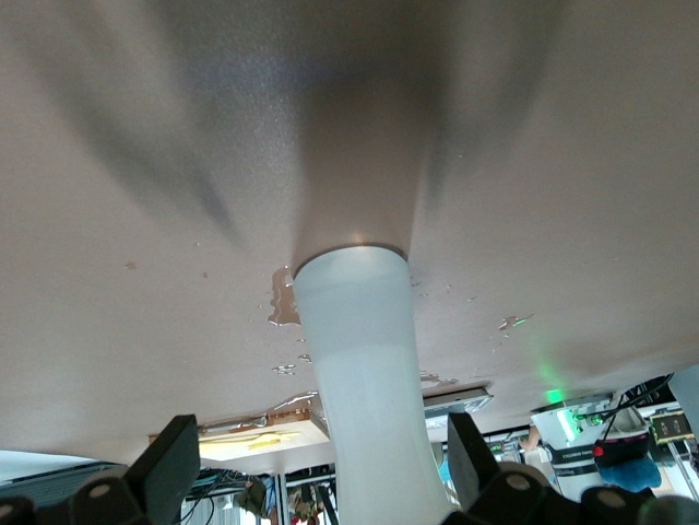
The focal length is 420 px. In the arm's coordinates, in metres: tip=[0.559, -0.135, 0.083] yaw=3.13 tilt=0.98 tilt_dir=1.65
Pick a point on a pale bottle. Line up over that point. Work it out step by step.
Pale bottle: at (358, 361)
Where the gripper would land: (302, 222)
Offset right in the picture ≈ 0.019 m
Offset up in the picture ≈ -0.035 m
Picture right, in the arm's axes = (cos(yaw), sin(yaw)) = (cos(3.13), sin(3.13)) = (-1.000, 0.012)
Picture up, in the arm's axes = (-sin(yaw), cos(yaw)) = (-0.012, -1.000)
Move = offset right × picture right + offset up × picture up = 0.019 × (-1.000, 0.012) + (-0.035) × (-0.012, -1.000) = (-0.019, 0.035) m
Goal = tip + move = (0.559, -0.135) + (-0.019, 0.035) = (0.540, -0.100) m
Distance to move = √((-0.019)² + 0.035²) = 0.040 m
Already lined up (within 0.02 m)? 0.040 ≥ 0.02, so no
